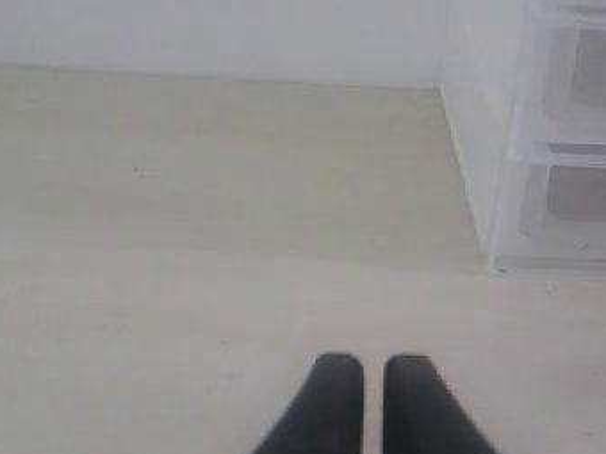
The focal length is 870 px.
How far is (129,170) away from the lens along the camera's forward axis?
57.0cm

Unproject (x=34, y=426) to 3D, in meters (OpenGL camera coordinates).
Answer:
(-0.112, -0.084, -0.385)

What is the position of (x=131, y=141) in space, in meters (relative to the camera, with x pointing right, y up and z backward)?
(-0.115, 0.058, -0.603)

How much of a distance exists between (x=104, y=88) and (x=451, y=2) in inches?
10.44

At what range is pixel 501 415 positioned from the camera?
391 mm

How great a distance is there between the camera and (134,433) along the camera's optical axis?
1.249 feet

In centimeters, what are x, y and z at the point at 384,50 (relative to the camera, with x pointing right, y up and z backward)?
(6.2, 13.4, -66.3)

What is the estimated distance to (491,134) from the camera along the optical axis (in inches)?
19.17

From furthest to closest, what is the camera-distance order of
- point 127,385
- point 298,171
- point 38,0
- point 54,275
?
point 38,0 > point 298,171 > point 54,275 > point 127,385

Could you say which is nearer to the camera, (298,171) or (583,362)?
(583,362)

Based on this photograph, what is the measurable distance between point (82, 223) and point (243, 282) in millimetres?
108

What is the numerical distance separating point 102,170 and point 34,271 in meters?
0.110

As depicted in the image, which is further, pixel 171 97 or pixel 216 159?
pixel 171 97

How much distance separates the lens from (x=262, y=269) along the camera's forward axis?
1.580 ft

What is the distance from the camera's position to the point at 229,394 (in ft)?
1.312

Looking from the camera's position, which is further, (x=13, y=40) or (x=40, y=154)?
(x=13, y=40)

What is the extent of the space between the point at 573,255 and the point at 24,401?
0.966 ft

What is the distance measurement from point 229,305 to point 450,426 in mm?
365

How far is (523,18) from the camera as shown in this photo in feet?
1.378

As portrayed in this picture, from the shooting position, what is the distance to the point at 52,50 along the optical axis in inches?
26.72

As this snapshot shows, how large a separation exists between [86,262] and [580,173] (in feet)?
0.884

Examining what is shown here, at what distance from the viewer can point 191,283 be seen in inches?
18.50

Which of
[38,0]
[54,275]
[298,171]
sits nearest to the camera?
[54,275]
